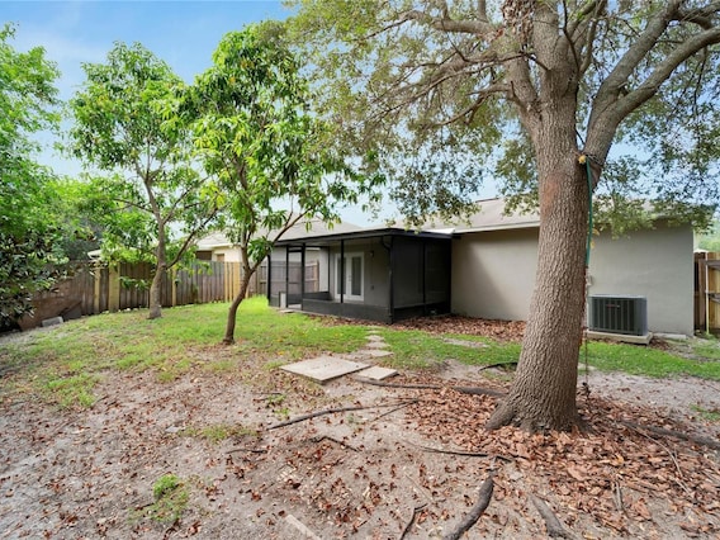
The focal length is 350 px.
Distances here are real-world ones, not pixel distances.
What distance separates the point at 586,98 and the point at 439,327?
5.68 metres

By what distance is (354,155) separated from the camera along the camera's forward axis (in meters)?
5.14

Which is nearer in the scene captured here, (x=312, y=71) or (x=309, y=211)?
(x=312, y=71)

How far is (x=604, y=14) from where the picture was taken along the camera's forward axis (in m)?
3.48

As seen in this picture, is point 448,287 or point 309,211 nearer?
point 309,211

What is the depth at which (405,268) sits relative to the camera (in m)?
10.4

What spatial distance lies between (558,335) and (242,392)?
349 cm

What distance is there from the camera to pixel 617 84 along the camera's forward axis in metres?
3.05

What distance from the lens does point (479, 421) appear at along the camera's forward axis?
10.7 ft

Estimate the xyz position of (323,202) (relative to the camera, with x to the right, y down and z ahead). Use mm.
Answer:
(-610, -1147, 5913)

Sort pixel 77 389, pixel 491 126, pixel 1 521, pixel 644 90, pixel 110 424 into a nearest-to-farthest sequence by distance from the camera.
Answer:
pixel 1 521, pixel 644 90, pixel 110 424, pixel 77 389, pixel 491 126

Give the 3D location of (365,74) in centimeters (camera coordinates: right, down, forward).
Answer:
(8, -262, 468)

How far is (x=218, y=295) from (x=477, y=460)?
43.6 feet

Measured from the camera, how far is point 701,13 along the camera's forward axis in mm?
3342

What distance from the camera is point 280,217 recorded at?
576 cm

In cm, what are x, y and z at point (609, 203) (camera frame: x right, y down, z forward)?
(471, -126, 655)

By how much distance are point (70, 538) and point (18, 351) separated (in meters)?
6.00

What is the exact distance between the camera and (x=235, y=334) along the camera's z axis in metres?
7.67

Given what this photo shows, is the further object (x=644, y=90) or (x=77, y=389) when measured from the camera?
(x=77, y=389)

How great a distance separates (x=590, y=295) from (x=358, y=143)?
6722 mm

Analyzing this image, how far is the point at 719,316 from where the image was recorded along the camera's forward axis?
755 centimetres

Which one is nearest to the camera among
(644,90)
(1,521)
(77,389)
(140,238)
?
(1,521)

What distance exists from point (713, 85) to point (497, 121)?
2811 mm
